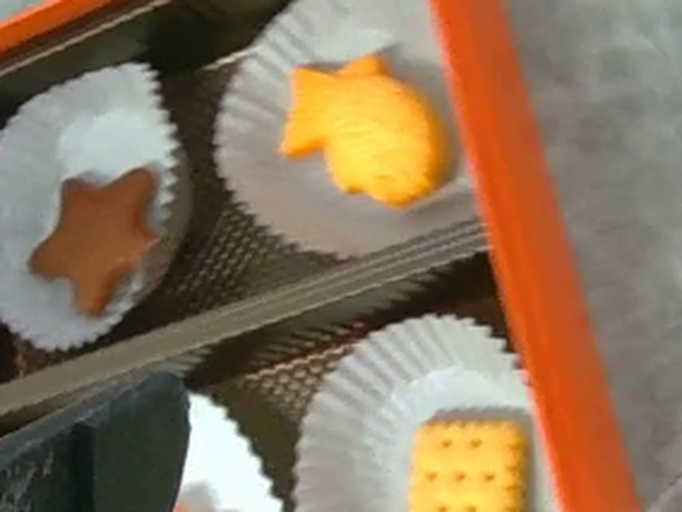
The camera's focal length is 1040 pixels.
the depth at the surface at x=654, y=236 (centimetres)? Number only.
28.2
Answer this for the image: the surface at x=411, y=441 closer to the camera than the surface at x=13, y=313?
yes
Depth of the surface at x=207, y=484 from the viewer (centimetres)? Number only.
31.5
Estimate the camera's range to the surface at x=92, y=157. Answer in centimetres. Number only.
35.2
Depth to the surface at x=246, y=366, please. Answer in centimetres. Number only.
31.1
